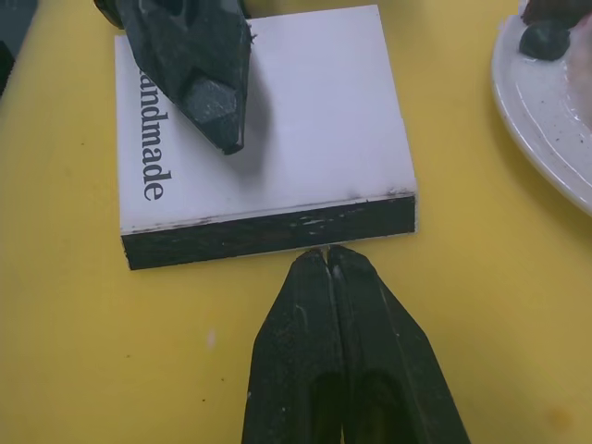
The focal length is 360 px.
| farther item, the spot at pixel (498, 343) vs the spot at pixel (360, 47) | the spot at pixel (360, 47) |
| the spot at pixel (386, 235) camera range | 4 inches |
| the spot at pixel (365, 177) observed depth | 4 inches |
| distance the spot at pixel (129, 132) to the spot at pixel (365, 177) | 3 inches |
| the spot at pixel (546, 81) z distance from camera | 5 inches |
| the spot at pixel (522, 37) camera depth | 5 inches |
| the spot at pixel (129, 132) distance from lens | 4 inches |
